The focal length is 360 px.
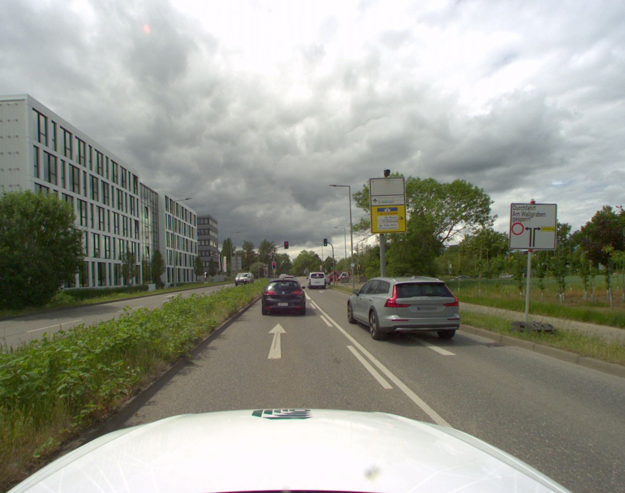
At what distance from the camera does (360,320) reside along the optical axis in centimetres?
982

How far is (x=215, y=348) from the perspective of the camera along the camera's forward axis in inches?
284

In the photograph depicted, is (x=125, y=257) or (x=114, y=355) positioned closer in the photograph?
(x=114, y=355)

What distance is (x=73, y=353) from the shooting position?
3.64 m

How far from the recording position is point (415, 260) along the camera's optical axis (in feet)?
134

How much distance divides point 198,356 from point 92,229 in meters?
42.7

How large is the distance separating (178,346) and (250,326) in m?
4.75

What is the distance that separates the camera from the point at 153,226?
67.1 metres

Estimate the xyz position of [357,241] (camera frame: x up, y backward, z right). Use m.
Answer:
(0.44, -40.40, 4.77)

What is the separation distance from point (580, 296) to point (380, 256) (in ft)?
66.7

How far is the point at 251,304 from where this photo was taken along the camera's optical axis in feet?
57.8

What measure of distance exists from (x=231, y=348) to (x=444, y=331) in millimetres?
4524

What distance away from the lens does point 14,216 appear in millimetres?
14354

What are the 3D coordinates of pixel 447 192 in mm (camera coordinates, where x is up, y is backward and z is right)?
(5396, -39100, 13641)

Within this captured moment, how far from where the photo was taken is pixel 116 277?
4655 centimetres

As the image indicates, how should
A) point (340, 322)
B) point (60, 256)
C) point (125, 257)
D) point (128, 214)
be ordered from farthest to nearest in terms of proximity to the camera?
point (128, 214), point (125, 257), point (60, 256), point (340, 322)

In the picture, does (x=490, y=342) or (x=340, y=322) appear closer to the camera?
(x=490, y=342)

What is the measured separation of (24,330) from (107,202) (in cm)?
4036

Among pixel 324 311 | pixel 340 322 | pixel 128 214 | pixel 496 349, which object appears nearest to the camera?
pixel 496 349

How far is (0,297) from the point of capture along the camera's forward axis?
16.0 metres

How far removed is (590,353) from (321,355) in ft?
14.2

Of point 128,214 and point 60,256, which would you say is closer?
point 60,256

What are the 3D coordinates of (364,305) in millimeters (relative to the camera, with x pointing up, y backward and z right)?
(-1516, -9316, 1308)
